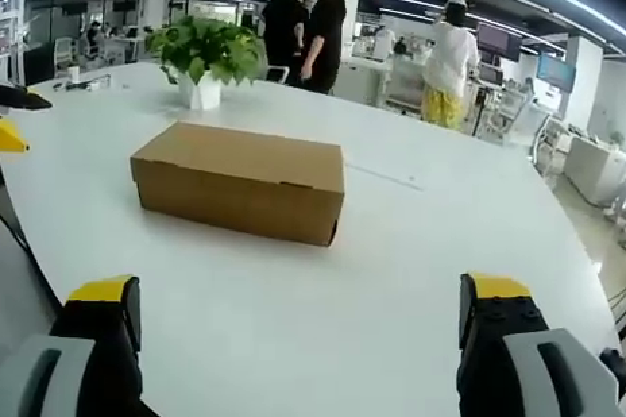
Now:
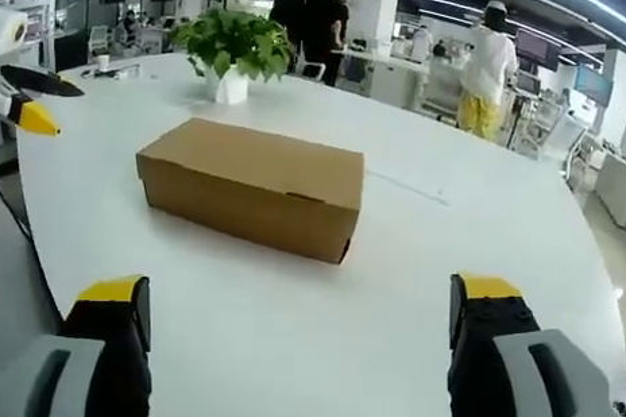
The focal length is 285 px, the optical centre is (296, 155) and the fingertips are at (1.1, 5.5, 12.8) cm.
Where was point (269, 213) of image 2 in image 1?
[259, 204]
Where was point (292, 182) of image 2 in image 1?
[280, 174]
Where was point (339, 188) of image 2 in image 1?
[323, 176]
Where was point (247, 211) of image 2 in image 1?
[238, 203]
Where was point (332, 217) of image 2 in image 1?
[319, 203]
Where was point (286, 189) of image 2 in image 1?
[278, 179]
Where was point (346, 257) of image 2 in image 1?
[334, 239]
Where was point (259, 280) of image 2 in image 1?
[251, 267]
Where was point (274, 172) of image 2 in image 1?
[263, 165]
